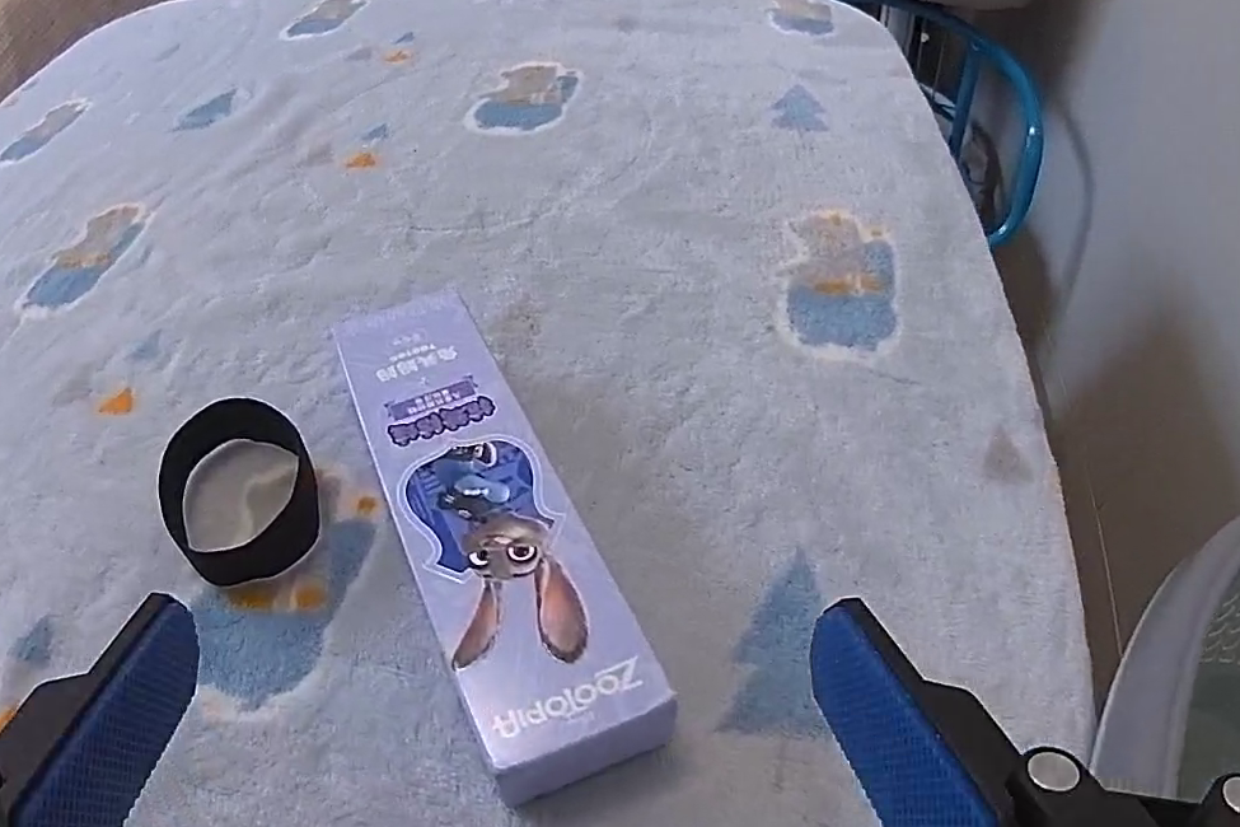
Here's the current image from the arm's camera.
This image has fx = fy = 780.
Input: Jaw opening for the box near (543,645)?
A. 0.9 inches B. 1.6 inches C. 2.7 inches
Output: B.
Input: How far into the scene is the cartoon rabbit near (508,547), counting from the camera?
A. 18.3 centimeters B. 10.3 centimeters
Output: A.
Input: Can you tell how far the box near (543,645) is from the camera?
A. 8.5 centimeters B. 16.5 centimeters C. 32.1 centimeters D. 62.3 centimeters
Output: B.
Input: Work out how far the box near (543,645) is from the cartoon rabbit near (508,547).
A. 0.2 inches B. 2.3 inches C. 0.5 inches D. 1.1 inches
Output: D.
